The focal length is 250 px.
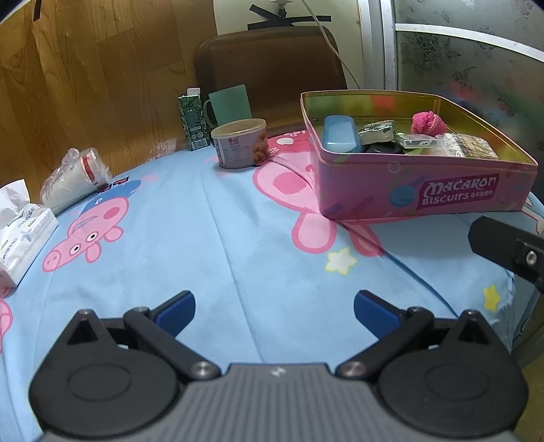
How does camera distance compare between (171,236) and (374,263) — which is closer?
(374,263)

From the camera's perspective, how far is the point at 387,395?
43mm

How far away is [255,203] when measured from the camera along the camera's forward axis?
0.281m

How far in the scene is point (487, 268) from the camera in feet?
0.565

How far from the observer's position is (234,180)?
331 mm

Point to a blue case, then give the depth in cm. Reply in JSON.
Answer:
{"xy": [338, 136], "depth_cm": 31.8}

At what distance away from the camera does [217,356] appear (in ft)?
0.505

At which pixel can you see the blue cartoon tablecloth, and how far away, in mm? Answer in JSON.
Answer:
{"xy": [203, 245], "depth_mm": 242}

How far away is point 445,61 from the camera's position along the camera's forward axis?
0.407m

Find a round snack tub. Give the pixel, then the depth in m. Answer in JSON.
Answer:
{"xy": [240, 143], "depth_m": 0.345}

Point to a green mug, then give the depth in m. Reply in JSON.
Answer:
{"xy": [229, 103], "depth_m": 0.479}

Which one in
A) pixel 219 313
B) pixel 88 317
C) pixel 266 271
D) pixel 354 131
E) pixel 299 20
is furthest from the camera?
pixel 299 20

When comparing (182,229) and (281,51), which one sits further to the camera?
(281,51)

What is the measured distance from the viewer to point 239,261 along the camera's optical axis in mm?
218

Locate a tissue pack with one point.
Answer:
(23,234)

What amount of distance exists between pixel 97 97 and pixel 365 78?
0.714 meters

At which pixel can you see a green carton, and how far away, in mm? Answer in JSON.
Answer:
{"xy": [192, 122], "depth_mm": 477}

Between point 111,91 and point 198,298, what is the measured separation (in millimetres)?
508

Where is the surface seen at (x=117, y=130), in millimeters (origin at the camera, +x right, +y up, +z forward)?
(-352, 210, 473)

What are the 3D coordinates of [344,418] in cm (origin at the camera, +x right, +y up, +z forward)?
(1.5, -4.1, 3.9)

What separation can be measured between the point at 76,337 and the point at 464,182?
1.021 feet

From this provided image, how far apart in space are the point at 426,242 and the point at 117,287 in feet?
0.992

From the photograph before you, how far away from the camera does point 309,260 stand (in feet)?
0.692
